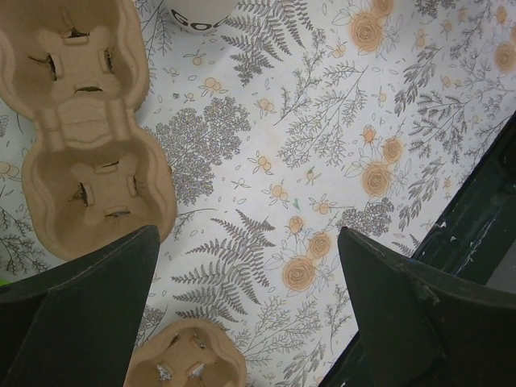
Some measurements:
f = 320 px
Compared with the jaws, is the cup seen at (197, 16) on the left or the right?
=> left
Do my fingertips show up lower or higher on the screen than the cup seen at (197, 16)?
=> lower
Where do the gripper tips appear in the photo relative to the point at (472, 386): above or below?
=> above
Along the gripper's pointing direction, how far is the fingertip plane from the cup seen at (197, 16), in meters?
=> 0.210 meters
